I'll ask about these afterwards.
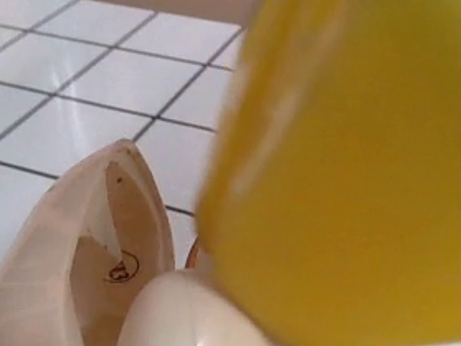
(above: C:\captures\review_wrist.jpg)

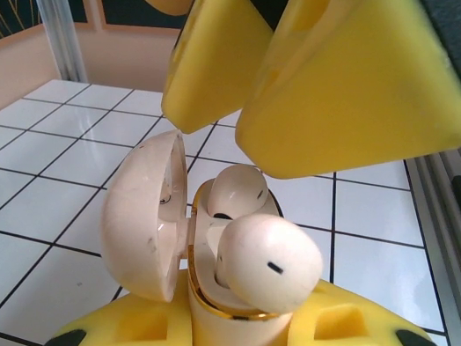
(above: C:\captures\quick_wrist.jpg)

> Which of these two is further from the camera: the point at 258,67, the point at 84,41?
the point at 84,41
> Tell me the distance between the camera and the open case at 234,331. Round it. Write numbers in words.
seven centimetres
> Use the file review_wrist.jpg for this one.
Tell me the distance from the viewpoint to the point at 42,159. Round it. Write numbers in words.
forty-nine centimetres
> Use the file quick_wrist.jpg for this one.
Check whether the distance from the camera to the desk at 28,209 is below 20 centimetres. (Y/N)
N
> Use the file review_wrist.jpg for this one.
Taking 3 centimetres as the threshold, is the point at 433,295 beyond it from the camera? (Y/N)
Y
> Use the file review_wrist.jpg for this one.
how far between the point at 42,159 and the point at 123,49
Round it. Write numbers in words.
nineteen centimetres
